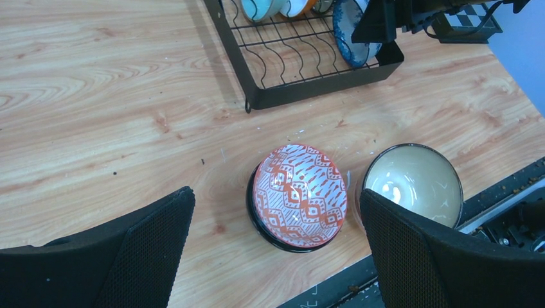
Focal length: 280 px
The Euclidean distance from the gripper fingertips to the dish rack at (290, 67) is 0.39 m.
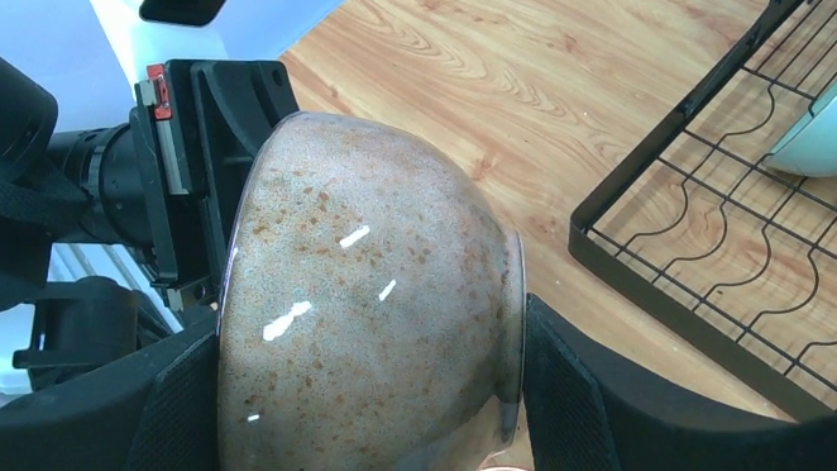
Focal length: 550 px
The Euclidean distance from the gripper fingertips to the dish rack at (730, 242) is 0.41 m.
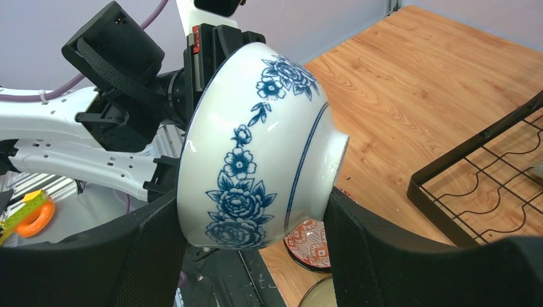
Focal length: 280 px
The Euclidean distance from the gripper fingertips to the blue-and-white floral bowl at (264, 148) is 0.05 m.
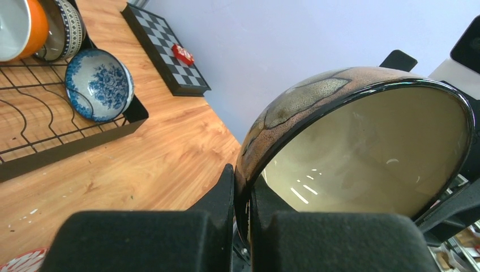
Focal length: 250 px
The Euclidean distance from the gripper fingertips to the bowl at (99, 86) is 0.41 m.
